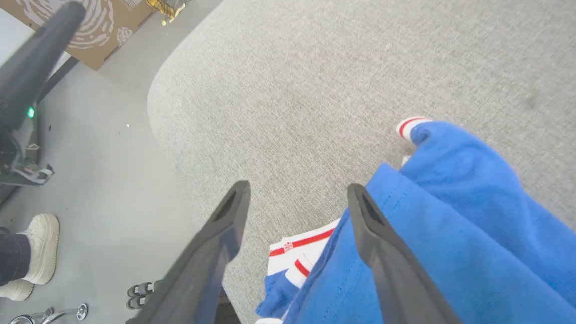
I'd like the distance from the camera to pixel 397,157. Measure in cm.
I'd estimate 17.1 cm.
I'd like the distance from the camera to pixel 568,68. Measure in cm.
I'd estimate 14.9 cm.
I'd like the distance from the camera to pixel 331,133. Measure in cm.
I'd estimate 20.0 cm.
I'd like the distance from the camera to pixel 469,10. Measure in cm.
I'd estimate 19.1 cm.
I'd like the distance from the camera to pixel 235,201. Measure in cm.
I'd estimate 9.1 cm.
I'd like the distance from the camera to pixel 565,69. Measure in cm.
I'd estimate 14.9 cm.
